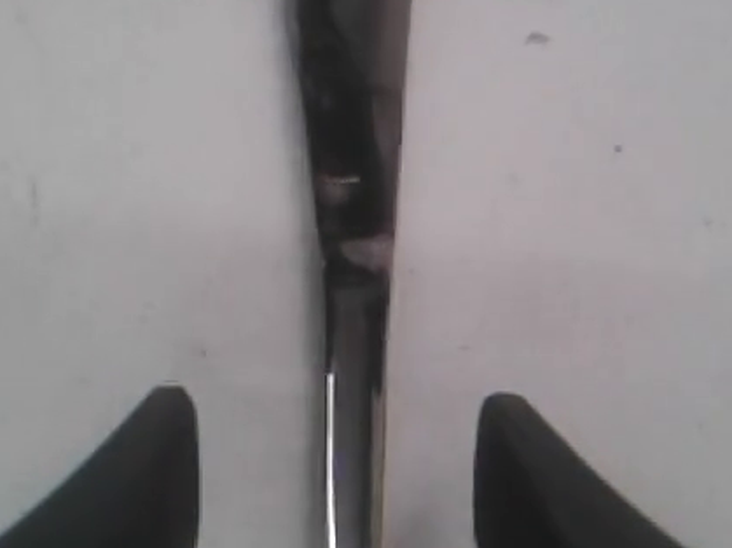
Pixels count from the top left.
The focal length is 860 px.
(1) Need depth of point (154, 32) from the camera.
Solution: 0.11 m
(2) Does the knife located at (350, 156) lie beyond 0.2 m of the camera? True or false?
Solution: false
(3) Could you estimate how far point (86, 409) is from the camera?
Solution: 0.13 m
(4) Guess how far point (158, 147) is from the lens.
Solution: 0.11 m
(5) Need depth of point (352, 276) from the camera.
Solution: 0.12 m
